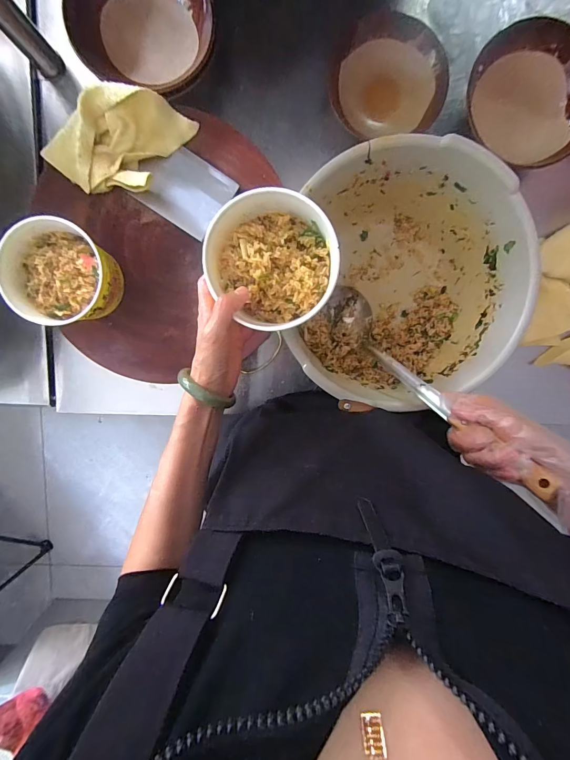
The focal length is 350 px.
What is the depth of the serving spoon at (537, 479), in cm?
42.8
